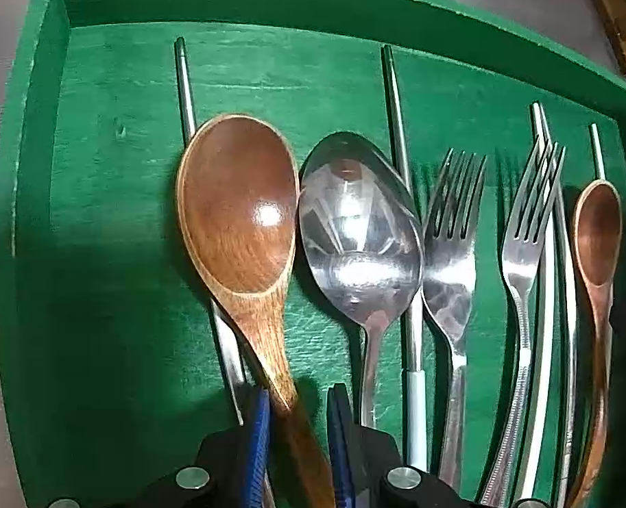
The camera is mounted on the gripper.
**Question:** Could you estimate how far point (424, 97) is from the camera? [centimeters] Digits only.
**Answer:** 16.2

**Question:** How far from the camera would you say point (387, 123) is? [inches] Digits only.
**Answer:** 6.1

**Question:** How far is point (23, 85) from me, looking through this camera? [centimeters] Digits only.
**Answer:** 8.6

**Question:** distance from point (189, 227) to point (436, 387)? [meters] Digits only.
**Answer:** 0.106

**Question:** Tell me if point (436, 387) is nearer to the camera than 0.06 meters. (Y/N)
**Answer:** N

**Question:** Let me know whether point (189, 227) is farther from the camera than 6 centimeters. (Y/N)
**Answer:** Y

